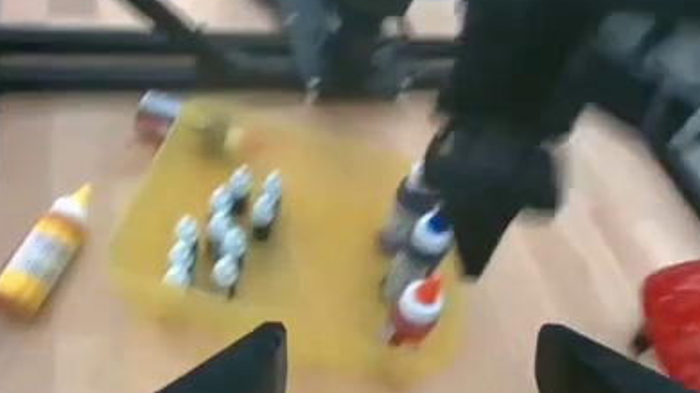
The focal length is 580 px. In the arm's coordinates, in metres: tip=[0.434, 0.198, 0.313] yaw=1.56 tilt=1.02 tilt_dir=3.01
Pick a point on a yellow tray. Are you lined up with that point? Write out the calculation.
Yellow tray: pixel (315, 270)
Going straight down, the gripper lands: below the image
Offset right in the image ≈ 0.005 m
Offset up in the image ≈ 0.237 m
Image right, in the arm's axes = (cos(yaw), sin(yaw)) = (cos(1.56), sin(1.56)) = (0.011, 1.000)
Image up, in the arm's axes = (-sin(yaw), cos(yaw)) = (-1.000, 0.011)
Move = offset right × image right + offset up × image up = 0.005 × (0.011, 1.000) + 0.237 × (-1.000, 0.011) = (-0.237, 0.008) m
Goal = tip + move = (0.434, 0.198) + (-0.237, 0.008) = (0.197, 0.206) m
Length of the move = √((-0.237)² + 0.008²) = 0.237 m
Lined up (within 0.02 m)? 0.237 ≥ 0.02, so no
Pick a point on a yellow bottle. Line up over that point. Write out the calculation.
Yellow bottle: pixel (22, 286)
Going straight down, the gripper lands: below the image
Offset right in the image ≈ -0.201 m
Offset up in the image ≈ 0.172 m
Image right, in the arm's axes = (cos(yaw), sin(yaw)) = (cos(1.56), sin(1.56)) = (0.011, 1.000)
Image up, in the arm's axes = (-sin(yaw), cos(yaw)) = (-1.000, 0.011)
Move = offset right × image right + offset up × image up = -0.201 × (0.011, 1.000) + 0.172 × (-1.000, 0.011) = (-0.174, -0.199) m
Goal = tip + move = (0.434, 0.198) + (-0.174, -0.199) = (0.260, -0.001) m
Length of the move = √((-0.174)² + (-0.199)²) = 0.264 m
Lined up before moving (within 0.02 m)? 0.264 ≥ 0.02, so no
